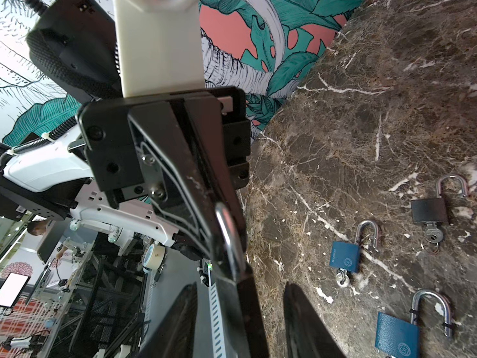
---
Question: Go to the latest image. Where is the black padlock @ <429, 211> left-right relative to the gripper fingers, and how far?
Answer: right: 226 millimetres

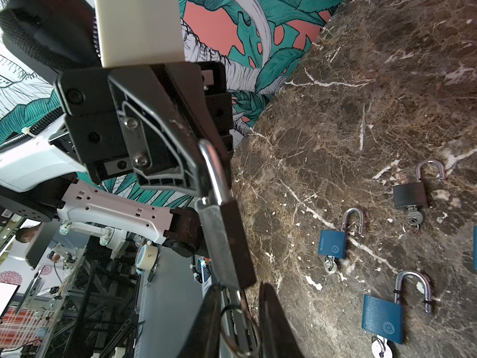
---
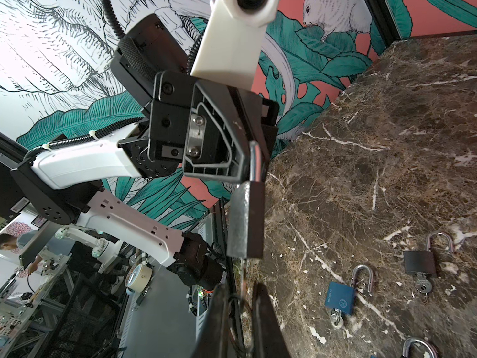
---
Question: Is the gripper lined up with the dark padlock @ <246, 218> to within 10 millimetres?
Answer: no

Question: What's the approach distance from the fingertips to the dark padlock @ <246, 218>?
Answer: 9 millimetres

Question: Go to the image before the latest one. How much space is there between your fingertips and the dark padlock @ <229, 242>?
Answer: 40 millimetres

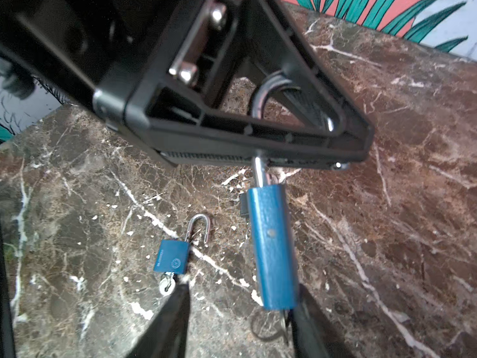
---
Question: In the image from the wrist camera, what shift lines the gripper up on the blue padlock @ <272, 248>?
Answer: right: 13 millimetres, then up: 31 millimetres

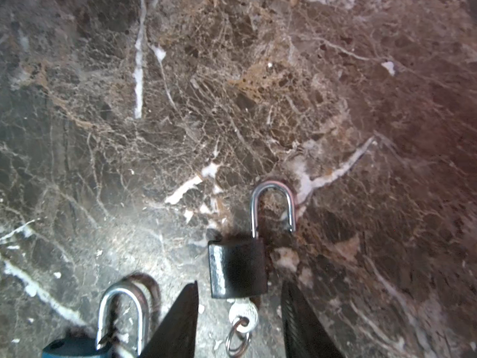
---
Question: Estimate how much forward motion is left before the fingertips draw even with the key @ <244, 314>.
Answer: 15 millimetres

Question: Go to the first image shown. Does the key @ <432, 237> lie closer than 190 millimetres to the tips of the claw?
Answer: no

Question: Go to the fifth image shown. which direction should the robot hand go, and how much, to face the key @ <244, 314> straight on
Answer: right: 5 millimetres, then down: 37 millimetres

